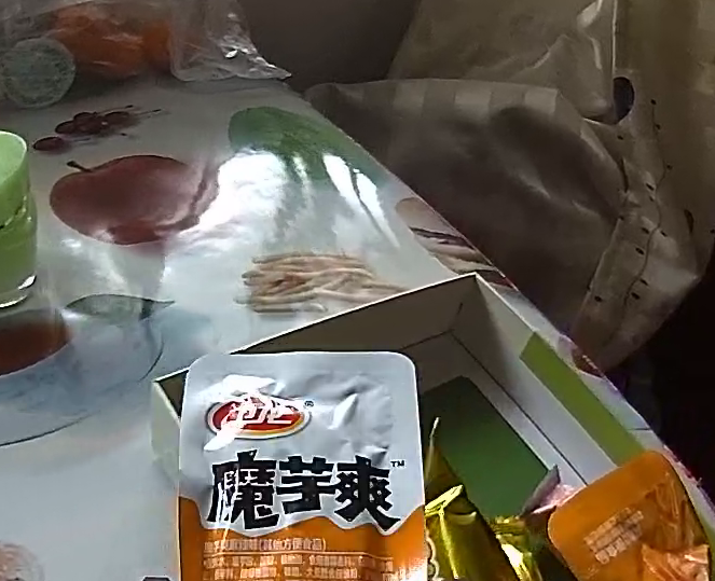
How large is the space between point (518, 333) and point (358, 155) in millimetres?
183

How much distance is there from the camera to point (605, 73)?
0.570m

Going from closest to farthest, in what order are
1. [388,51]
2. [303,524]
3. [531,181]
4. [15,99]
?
1. [303,524]
2. [15,99]
3. [531,181]
4. [388,51]

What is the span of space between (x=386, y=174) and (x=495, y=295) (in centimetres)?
15.0

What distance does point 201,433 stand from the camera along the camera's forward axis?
0.138 meters

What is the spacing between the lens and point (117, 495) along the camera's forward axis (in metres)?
0.202

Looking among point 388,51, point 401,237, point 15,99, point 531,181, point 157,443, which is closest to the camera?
point 157,443

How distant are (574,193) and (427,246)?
32.3 cm

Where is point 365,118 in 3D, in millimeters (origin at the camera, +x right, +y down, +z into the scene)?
(9, -168, 630)

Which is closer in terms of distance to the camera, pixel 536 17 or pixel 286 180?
pixel 286 180

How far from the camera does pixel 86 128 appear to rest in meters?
0.374

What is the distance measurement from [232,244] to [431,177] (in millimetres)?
327

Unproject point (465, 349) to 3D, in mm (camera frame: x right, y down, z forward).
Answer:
(48, 25, 292)

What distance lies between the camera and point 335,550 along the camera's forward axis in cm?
12.2

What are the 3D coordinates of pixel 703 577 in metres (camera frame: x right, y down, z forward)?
(0.092, 0.068, 0.143)

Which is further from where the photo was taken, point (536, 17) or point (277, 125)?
point (536, 17)

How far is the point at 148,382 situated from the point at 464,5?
552 mm

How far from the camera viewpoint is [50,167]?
0.337m

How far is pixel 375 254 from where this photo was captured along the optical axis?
332 mm

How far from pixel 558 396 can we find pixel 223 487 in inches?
6.62

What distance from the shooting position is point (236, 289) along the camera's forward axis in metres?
0.292

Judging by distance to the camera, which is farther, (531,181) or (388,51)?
(388,51)

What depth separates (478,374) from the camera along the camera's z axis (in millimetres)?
282
